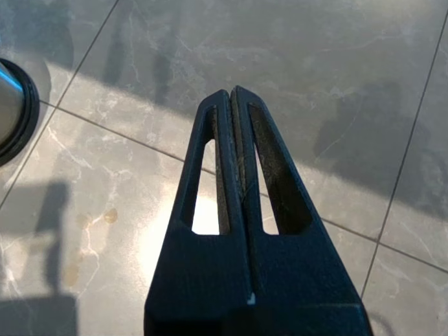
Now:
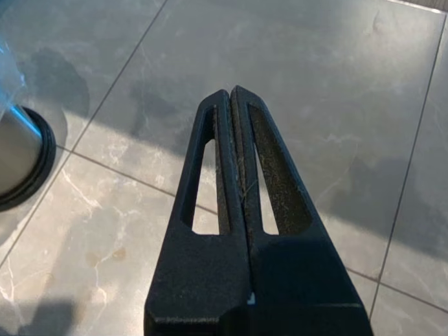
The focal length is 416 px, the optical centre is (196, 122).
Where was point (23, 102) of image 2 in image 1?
[1, 53]
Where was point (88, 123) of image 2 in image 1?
[73, 75]
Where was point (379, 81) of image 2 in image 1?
[388, 28]
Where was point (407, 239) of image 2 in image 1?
[409, 199]
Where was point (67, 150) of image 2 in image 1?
[52, 105]
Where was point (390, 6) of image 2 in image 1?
out of view
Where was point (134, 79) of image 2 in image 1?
[121, 26]
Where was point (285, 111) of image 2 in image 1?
[285, 61]
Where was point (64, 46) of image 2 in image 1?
out of view
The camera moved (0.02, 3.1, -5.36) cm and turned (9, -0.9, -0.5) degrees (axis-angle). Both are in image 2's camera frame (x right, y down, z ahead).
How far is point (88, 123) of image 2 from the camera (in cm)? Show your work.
In image 1: (73, 75)
Lens distortion: small
Without the rotation = (73, 75) rotated by (-9, 0.9, 0.5) degrees = (81, 140)
Parallax in y = 140 - 123 = 17 px
Pixels from centre = 140 - 122 = 18 px
Depth = (focal length × move down - pixels from centre × move ahead) / parallax = (416 × 3.1 - 18 × (-5.36)) / 17 = (1289.6 - (-96.48)) / 17 = 1386.08 / 17 = 81.5 cm
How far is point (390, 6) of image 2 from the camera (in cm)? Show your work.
In image 1: out of view, so can't triangulate
Depth ≈ 86.4 cm
